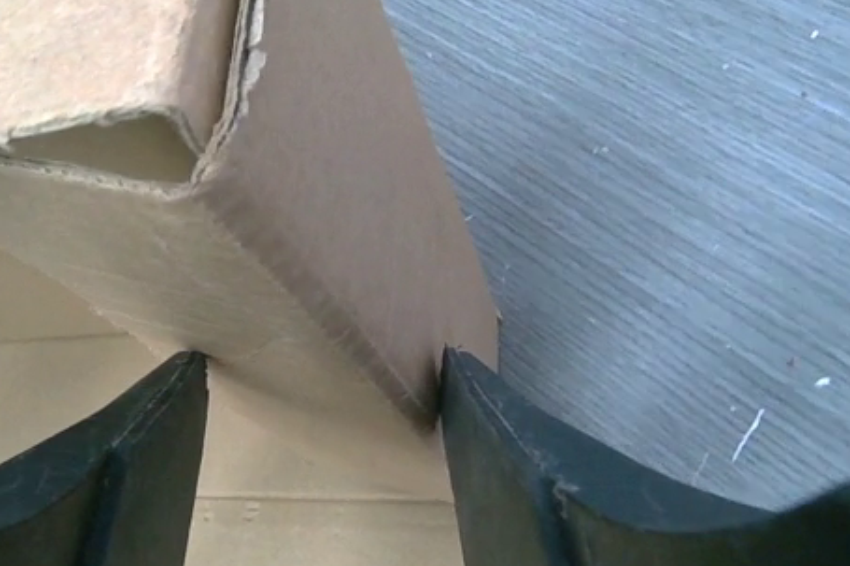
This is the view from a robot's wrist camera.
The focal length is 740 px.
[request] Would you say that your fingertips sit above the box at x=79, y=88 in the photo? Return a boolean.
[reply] False
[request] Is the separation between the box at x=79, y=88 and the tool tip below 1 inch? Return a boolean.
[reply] False
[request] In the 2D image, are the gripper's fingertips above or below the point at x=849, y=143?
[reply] Below
